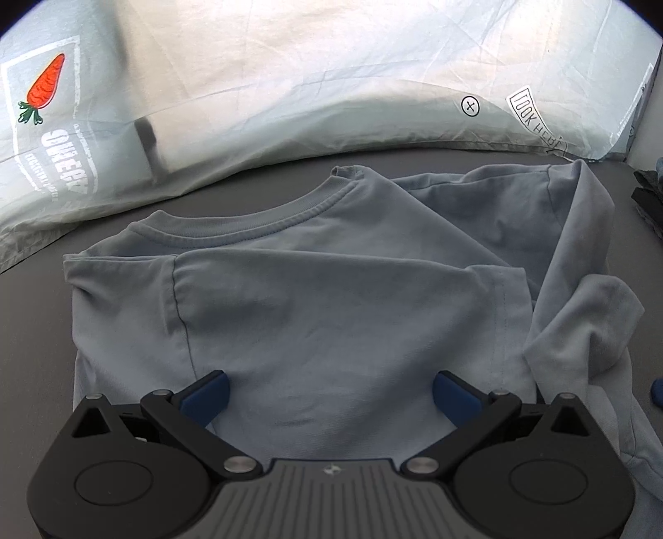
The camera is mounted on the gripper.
Give a pixel on a light blue t-shirt, and its distance along the optical axis in centimetres.

(x=332, y=299), 17.2 cm

